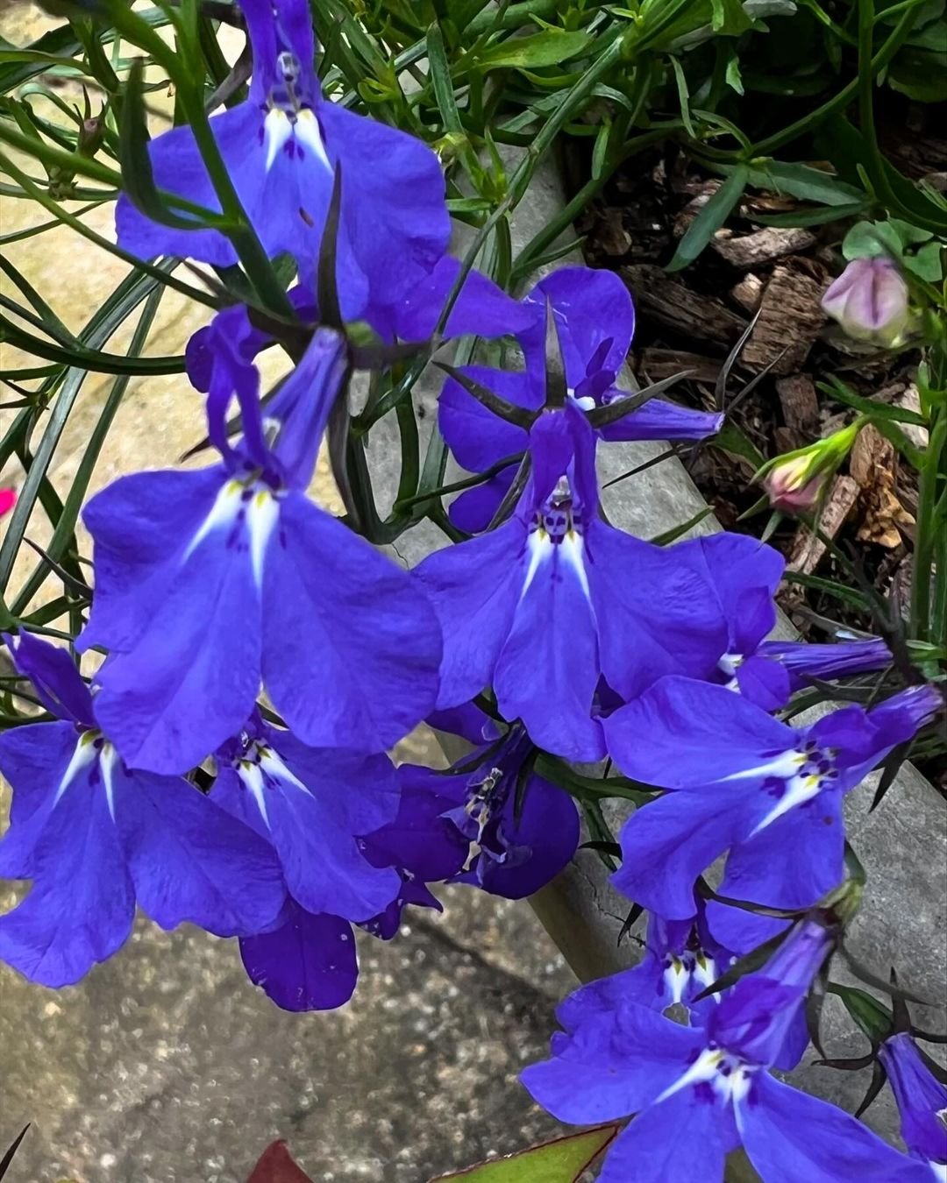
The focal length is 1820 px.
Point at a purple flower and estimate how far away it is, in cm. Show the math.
Location: (250, 597)
Opposite edges: (222, 387), (303, 742)
Apparent size = sqrt((303 - 222)^2 + (742 - 387)^2) = 364 px
Physical size ≈ 1.9 cm
Depth = focal length * physical size / apparent size = 1820 * 1.9 / 364 = 9.5 cm
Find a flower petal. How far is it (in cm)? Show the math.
Location: (345, 636)
Opposite edges: (295, 492), (382, 750)
Apparent size = sqrt((382 - 295)^2 + (750 - 492)^2) = 272 px
Physical size ≈ 1.4 cm
Depth = focal length * physical size / apparent size = 1820 * 1.4 / 272 = 9.4 cm
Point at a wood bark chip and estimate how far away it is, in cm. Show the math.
Location: (680, 307)
Opposite edges: (621, 273), (751, 338)
Apparent size = sqrt((751 - 621)^2 + (338 - 273)^2) = 145 px
Physical size ≈ 1.7 cm
Depth = focal length * physical size / apparent size = 1820 * 1.7 / 145 = 21.3 cm
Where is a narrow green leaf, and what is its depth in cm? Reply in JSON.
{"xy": [142, 159], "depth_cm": 8.8}
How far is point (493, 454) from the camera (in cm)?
12.5
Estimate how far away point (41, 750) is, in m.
0.112
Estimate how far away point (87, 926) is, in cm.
11.0
